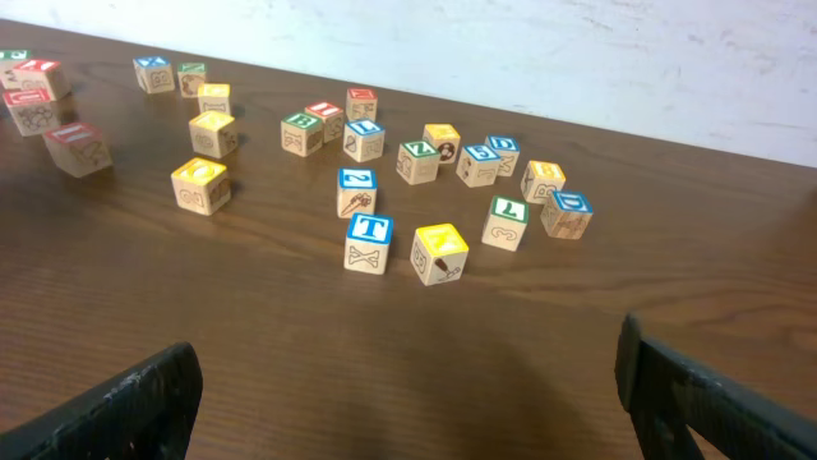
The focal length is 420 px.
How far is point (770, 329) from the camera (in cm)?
31.1
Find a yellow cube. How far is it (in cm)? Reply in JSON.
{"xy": [441, 248], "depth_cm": 28.4}
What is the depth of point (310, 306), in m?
0.269
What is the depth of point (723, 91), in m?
0.518
